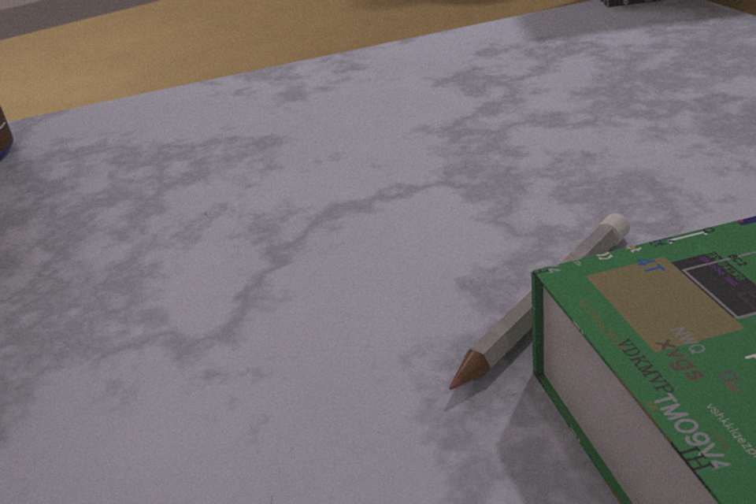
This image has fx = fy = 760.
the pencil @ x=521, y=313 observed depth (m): 0.21
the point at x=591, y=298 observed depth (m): 0.17
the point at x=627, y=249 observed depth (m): 0.19
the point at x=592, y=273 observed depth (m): 0.18
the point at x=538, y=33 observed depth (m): 0.45
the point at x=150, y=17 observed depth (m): 0.60
